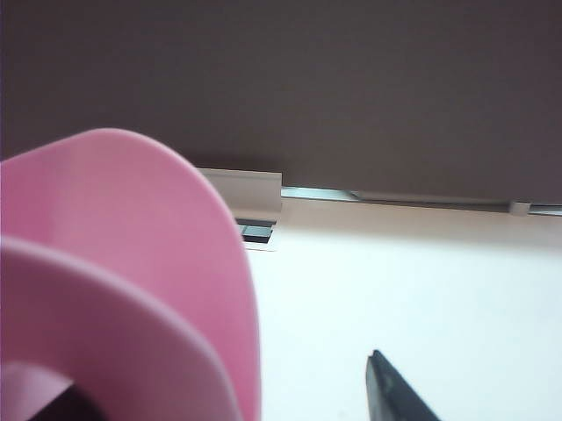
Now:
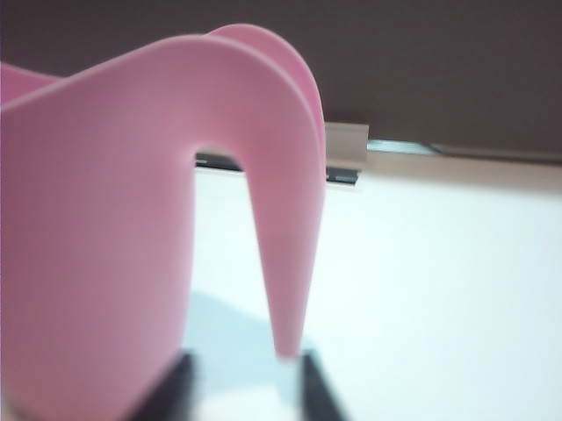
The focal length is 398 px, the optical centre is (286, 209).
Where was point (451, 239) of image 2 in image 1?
[370, 309]
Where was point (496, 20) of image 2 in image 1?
[401, 66]
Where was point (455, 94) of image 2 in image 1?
[366, 140]
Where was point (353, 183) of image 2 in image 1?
[265, 240]
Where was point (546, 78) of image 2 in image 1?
[453, 123]
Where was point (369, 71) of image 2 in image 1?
[276, 116]
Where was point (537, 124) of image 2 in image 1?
[448, 168]
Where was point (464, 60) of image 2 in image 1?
[372, 105]
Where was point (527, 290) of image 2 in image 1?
[452, 374]
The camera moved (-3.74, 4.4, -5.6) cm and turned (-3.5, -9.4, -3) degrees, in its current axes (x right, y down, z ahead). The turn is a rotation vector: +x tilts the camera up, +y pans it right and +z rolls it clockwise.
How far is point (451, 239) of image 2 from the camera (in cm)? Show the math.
Match in image 1: (370, 309)
Lens distortion: small
Corrected for the turn = (370, 309) rotated by (3.5, 9.4, 3) degrees = (435, 294)
Shift in y = 294 − 239 = 55 px
Pixels from centre = 294 − 209 = 85 px
Depth = (focal length × move down − pixels from centre × move ahead) ÷ shift = (398 × 4.4 − 85 × (-5.6)) ÷ 55 = (1751.2 − (-476)) ÷ 55 = 2227.2 ÷ 55 = 40.5 cm
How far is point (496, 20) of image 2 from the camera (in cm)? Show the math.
Match in image 1: (401, 66)
Lens distortion: small
Corrected for the turn = (401, 66) rotated by (3.5, 9.4, 3) degrees = (489, 36)
Shift in y = 36 − 20 = 16 px
Pixels from centre = 36 − 209 = -173 px
Depth = (focal length × move down − pixels from centre × move ahead) ÷ shift = (398 × 4.4 − (-173) × (-5.6)) ÷ 16 = (1751.2 − 968.8) ÷ 16 = 782.4 ÷ 16 = 48.9 cm
